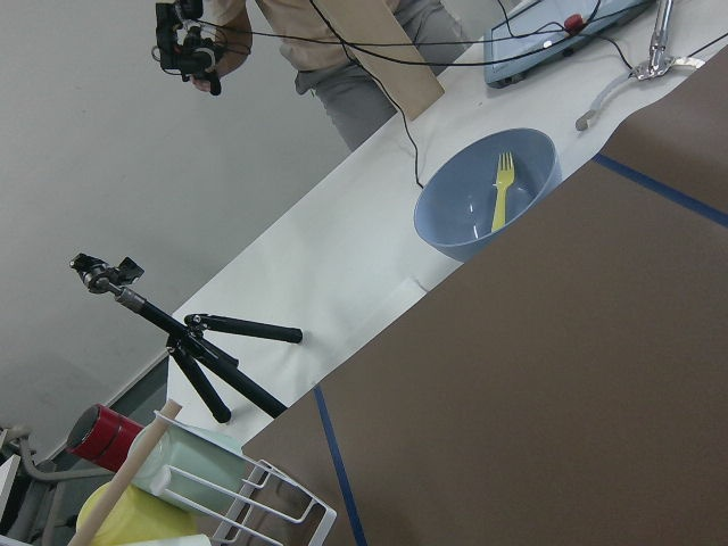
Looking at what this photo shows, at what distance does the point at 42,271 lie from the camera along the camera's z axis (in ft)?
7.516

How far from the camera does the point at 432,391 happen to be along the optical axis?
0.504m

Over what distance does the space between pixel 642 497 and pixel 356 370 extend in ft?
1.028

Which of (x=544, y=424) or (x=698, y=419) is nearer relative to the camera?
(x=698, y=419)

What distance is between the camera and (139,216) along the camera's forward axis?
91.09 inches

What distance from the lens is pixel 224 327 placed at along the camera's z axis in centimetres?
78.1

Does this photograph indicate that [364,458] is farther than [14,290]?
No

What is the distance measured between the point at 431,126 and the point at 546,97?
246 millimetres

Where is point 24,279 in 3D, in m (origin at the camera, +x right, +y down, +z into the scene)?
(-1.471, 0.014, 2.282)

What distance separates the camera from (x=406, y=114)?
3.637ft

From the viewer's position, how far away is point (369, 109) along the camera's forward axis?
1.374 metres

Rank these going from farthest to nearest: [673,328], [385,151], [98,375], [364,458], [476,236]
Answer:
[98,375]
[385,151]
[476,236]
[364,458]
[673,328]

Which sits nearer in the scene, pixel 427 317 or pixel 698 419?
pixel 698 419

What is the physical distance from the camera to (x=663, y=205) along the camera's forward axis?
46.8cm

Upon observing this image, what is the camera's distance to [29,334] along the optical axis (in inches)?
94.80

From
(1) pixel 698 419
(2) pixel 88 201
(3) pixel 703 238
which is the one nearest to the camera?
(1) pixel 698 419

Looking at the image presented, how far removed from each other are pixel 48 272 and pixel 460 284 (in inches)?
89.81

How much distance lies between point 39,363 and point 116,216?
2.761 ft

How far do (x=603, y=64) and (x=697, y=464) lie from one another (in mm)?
676

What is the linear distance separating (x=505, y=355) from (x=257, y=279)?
72.8cm

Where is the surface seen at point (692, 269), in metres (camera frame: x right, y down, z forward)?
(0.258, -0.006, 0.416)

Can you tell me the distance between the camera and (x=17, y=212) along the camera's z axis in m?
2.146

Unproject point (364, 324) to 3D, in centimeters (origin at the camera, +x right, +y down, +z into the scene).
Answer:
(0.0, 7.3, 79.0)
